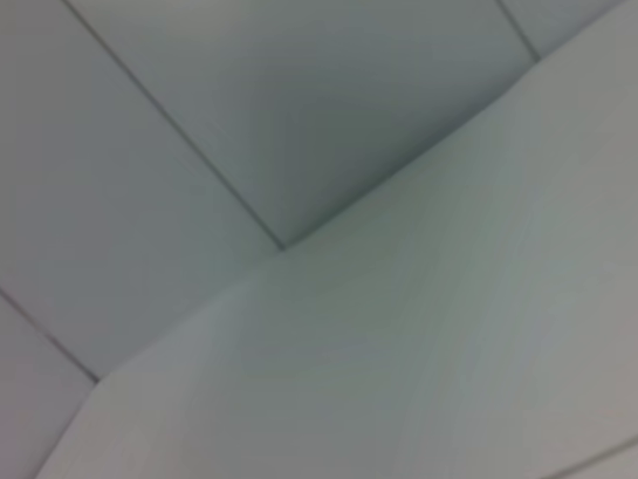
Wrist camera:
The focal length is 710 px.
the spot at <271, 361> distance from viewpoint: 70 cm.
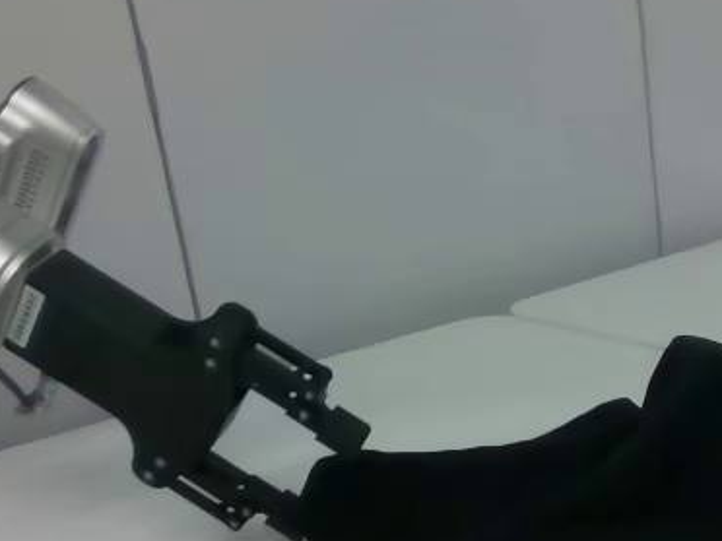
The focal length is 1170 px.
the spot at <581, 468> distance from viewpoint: 51 cm.
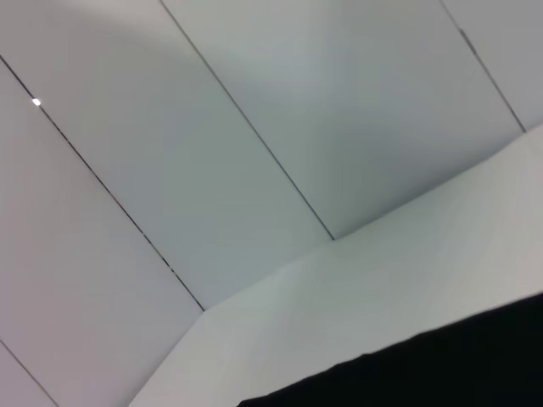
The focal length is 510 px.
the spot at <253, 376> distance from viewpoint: 72 cm.
